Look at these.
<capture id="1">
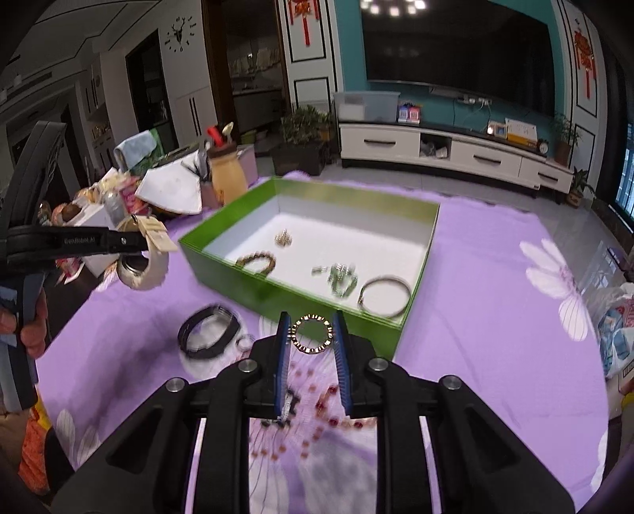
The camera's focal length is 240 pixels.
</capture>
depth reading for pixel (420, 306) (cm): 25.2
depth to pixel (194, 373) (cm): 20.9
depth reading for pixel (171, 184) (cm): 47.5
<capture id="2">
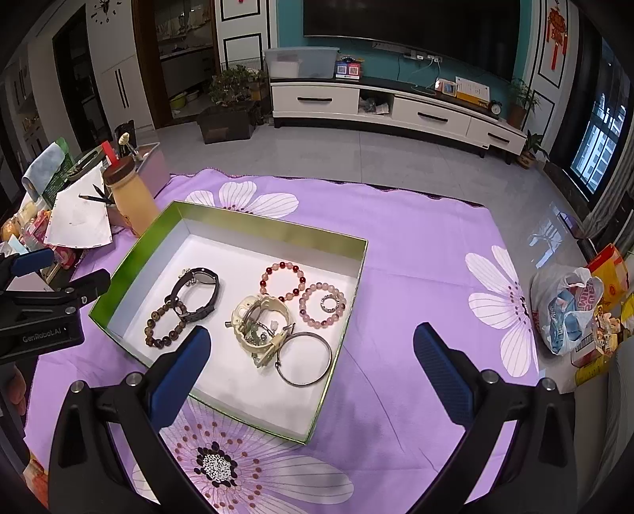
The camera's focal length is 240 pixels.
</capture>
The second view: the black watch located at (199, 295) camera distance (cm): 29.5
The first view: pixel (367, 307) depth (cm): 25.7
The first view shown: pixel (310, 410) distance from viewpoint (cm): 17.9
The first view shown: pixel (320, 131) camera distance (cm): 184.4
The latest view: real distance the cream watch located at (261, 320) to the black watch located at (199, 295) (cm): 9.4
